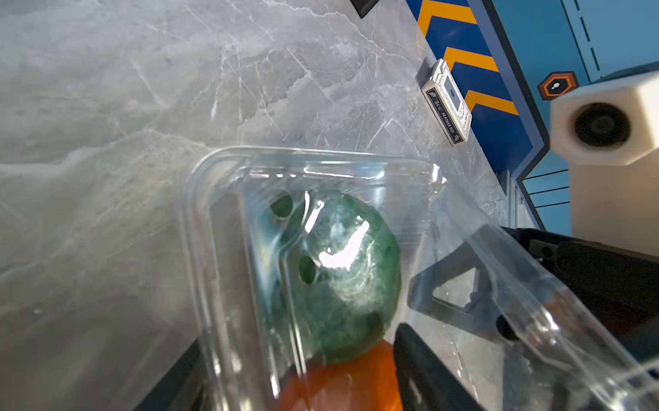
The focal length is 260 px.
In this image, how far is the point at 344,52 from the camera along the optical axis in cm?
22.8

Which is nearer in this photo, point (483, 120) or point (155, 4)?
point (155, 4)

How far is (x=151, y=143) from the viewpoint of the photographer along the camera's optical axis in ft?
0.363

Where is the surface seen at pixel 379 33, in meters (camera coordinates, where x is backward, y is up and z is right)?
(-0.281, 0.174, 0.054)

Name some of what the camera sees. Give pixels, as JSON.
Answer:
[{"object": "clear box", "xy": [191, 223]}]

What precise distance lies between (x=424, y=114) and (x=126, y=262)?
1.050 feet

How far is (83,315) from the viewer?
0.088 metres

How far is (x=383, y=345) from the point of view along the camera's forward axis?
0.124m

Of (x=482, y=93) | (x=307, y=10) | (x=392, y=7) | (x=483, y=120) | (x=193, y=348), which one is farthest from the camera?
(x=483, y=120)

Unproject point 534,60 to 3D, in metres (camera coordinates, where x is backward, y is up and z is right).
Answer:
(-0.417, 0.209, 0.312)

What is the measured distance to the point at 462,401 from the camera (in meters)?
0.068

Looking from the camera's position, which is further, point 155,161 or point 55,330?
point 155,161

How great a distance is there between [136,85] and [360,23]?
22.3cm

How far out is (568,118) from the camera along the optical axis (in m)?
0.143

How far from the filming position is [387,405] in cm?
11.0

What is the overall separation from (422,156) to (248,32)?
0.678 ft

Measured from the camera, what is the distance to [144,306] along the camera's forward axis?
101 mm

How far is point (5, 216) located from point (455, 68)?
0.541 m
